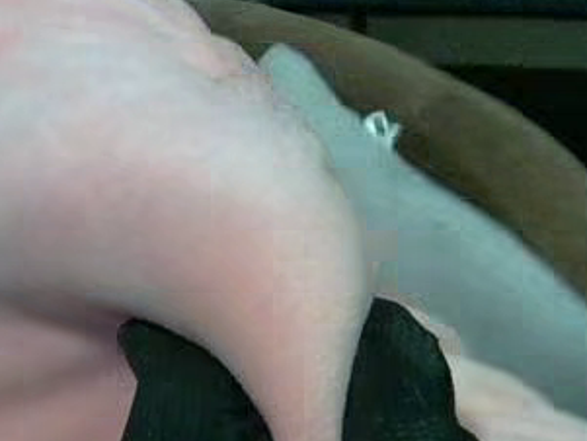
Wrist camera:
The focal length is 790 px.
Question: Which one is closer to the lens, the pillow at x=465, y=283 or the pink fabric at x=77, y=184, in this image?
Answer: pink fabric

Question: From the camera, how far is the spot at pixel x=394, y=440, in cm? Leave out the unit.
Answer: 6.2

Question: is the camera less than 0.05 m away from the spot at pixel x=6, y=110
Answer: No.

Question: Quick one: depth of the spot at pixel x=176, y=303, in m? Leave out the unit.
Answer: 0.074

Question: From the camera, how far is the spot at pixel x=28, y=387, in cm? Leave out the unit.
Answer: 10.6

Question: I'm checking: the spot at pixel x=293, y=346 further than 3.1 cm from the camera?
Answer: Yes.

